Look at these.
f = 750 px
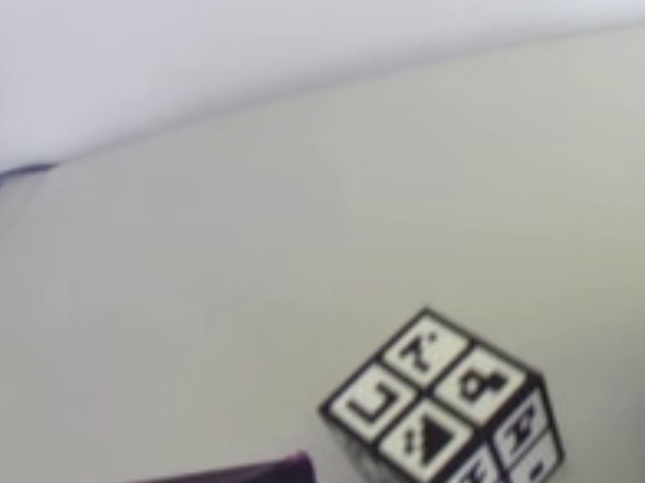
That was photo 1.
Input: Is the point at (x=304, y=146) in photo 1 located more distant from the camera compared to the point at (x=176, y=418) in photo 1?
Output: yes
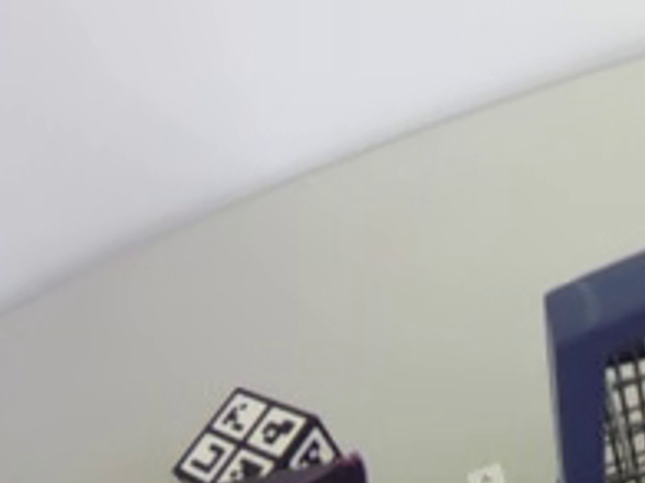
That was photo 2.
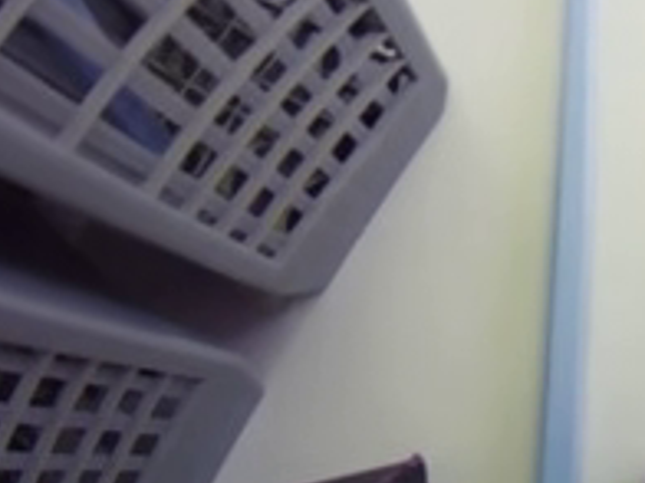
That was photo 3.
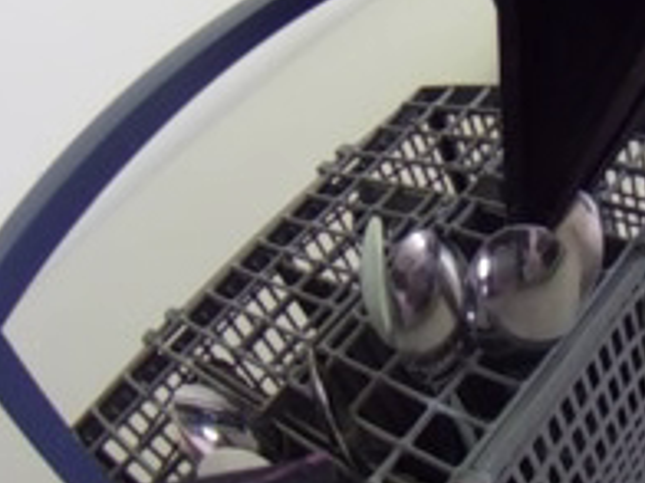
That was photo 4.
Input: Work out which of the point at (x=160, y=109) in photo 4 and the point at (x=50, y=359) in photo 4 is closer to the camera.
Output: Pretty sure it's the point at (x=160, y=109) in photo 4.
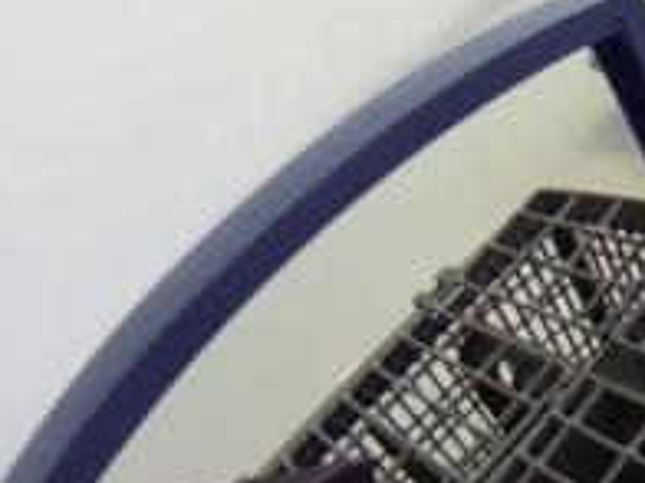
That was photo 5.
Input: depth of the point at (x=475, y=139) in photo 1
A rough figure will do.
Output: Approximately 18 in.
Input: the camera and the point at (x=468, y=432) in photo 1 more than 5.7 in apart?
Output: yes
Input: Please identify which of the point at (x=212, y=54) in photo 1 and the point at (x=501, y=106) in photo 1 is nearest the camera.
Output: The closer one is the point at (x=501, y=106) in photo 1.
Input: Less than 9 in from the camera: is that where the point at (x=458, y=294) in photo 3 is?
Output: yes
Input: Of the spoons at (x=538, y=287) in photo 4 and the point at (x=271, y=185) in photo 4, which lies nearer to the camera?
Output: That would be the spoons at (x=538, y=287) in photo 4.
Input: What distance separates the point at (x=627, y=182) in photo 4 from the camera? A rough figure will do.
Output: 9 in or so.
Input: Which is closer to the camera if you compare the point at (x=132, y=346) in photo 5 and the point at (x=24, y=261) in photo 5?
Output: The point at (x=132, y=346) in photo 5.
